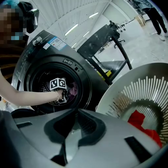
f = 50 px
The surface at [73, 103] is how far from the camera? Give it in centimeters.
35.4 cm
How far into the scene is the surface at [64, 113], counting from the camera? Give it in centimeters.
7.7 cm
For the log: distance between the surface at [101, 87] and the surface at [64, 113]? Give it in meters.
0.349 m
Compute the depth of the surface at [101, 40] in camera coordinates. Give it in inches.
15.6 in
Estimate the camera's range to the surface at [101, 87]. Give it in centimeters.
38.2 cm
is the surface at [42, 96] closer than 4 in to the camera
nope
